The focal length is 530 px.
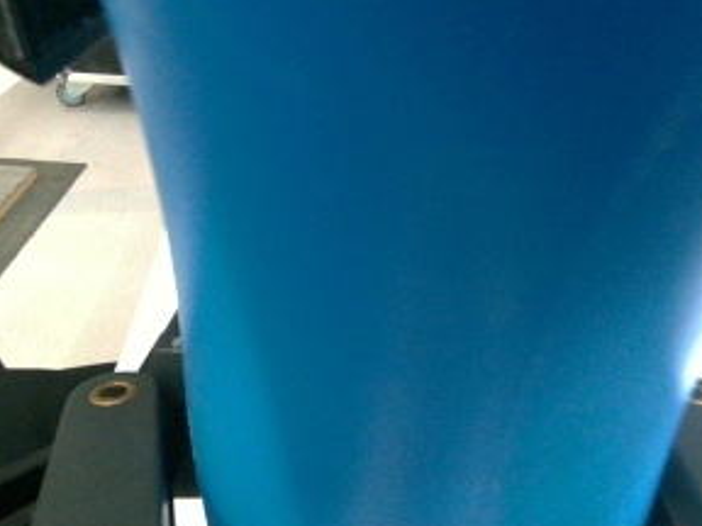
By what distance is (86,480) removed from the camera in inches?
2.32

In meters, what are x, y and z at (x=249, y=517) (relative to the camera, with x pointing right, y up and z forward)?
(-0.013, -0.032, 0.066)

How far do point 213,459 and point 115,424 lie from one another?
14 mm

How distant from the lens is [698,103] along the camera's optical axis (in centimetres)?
3.9

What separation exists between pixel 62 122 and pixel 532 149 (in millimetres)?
2149

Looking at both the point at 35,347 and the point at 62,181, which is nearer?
the point at 35,347

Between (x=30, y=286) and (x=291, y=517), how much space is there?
139.9 cm

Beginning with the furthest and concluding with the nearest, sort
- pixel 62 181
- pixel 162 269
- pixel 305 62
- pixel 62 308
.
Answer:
pixel 62 181
pixel 62 308
pixel 162 269
pixel 305 62

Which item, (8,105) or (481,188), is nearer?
(481,188)

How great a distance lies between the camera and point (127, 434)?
0.218ft

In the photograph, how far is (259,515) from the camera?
65 mm

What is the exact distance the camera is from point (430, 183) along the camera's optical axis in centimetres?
4.1

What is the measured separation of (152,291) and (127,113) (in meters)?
1.91

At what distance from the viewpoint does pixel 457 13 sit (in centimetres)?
3.5

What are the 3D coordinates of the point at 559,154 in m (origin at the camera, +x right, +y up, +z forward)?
(0.015, 0.008, 0.040)

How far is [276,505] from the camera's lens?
6.2 cm

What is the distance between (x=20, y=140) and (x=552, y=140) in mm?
2087

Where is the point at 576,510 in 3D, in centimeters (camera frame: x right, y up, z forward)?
(2.6, -2.9, 6.2)

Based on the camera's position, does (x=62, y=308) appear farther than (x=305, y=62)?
Yes

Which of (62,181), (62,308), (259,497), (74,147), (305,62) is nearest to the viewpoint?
(305,62)

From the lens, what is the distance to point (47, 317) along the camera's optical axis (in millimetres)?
1159

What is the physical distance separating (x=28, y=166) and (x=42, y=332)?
0.70 meters

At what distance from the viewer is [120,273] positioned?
1286 mm
